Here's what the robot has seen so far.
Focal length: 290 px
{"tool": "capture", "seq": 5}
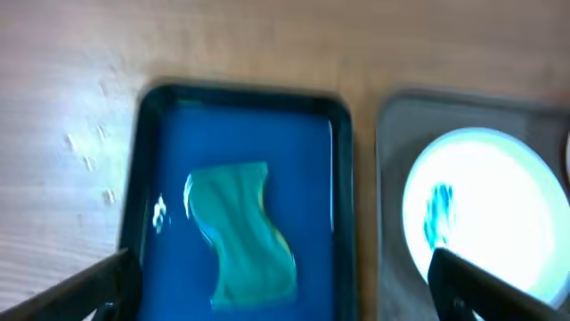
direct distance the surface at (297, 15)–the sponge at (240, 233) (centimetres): 24
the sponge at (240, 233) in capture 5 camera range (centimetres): 24
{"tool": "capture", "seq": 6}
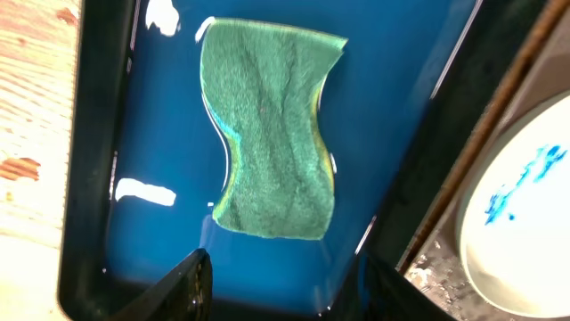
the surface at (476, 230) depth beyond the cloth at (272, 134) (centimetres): 7
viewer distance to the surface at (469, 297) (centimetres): 24
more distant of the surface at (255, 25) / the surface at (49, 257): surface at (49, 257)
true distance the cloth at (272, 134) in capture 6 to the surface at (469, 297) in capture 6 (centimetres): 23
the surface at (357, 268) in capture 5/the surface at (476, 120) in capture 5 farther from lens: surface at (476, 120) in capture 5
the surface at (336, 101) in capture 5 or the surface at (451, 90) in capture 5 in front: surface at (336, 101) in capture 5
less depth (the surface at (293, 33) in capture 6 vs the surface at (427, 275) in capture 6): surface at (293, 33) in capture 6
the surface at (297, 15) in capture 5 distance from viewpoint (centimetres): 33
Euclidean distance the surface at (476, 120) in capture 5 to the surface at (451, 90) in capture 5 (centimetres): 5
